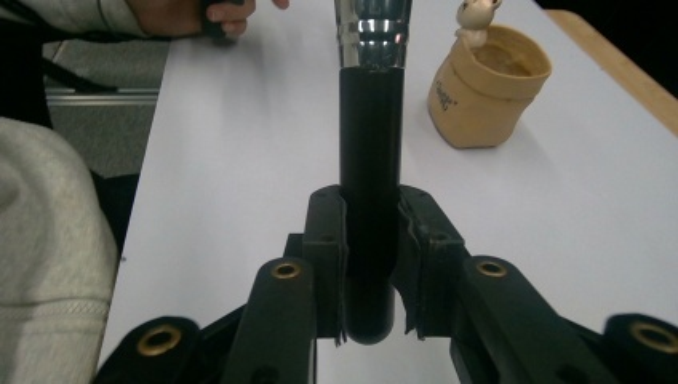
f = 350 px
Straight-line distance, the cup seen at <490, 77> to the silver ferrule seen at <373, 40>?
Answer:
They're about 20.7 centimeters apart.
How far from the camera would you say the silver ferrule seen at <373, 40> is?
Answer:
Around 7.4 centimeters.
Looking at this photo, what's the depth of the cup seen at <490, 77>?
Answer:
24.8 centimeters or so.
